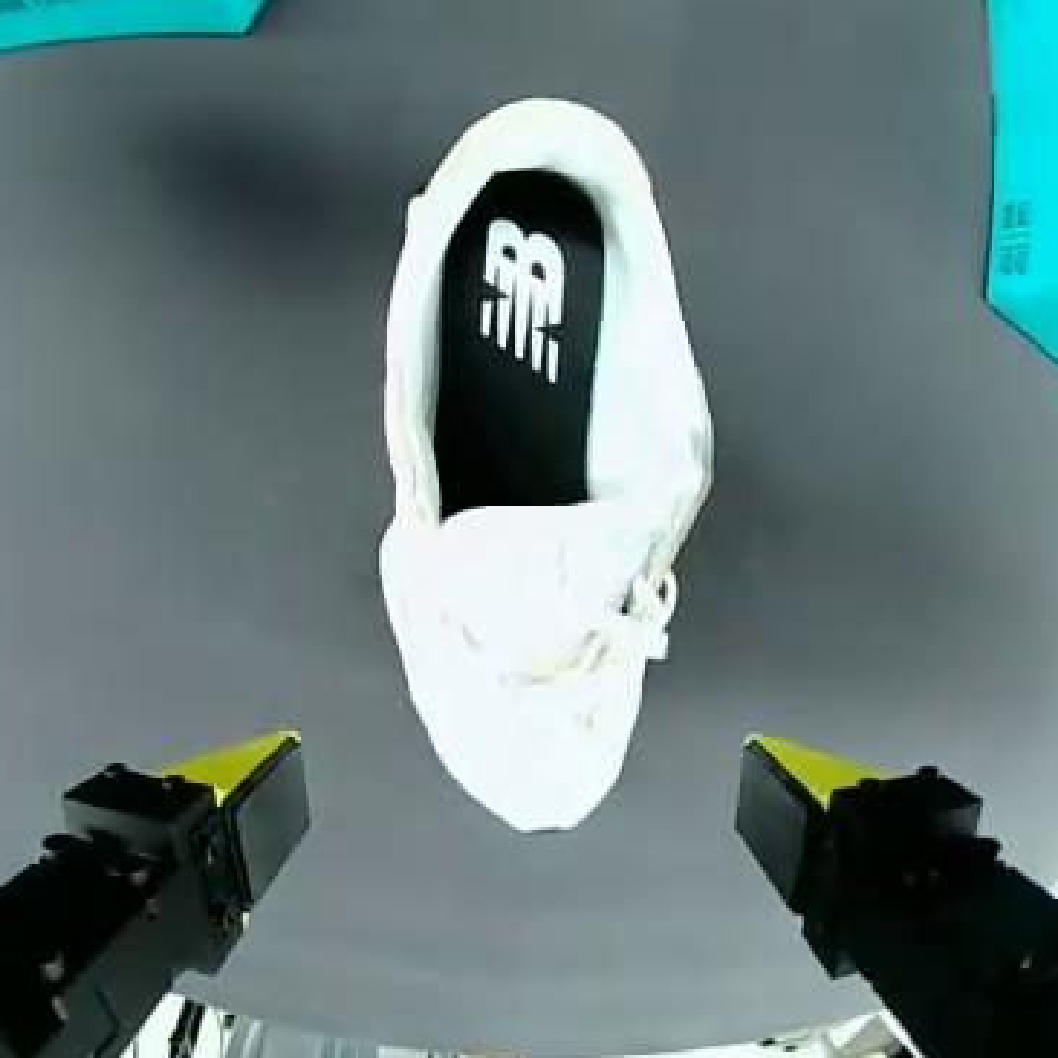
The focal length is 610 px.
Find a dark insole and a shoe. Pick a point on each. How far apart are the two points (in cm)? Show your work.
Dark insole: at (527, 258), depth: about 20.6 cm
Shoe: at (547, 417), depth: about 22.1 cm
Offset in the image plane: about 5.8 cm
Depth offset = 22.1 - 20.6 = 1.5 cm
Straight-line distance = sqrt(offset in the image plane^2 + depth offset^2) = sqrt(5.8^2 + 1.5^2) = 6.0 cm
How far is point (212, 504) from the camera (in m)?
0.25
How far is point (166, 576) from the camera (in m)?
0.26
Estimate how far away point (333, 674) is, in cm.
27.5
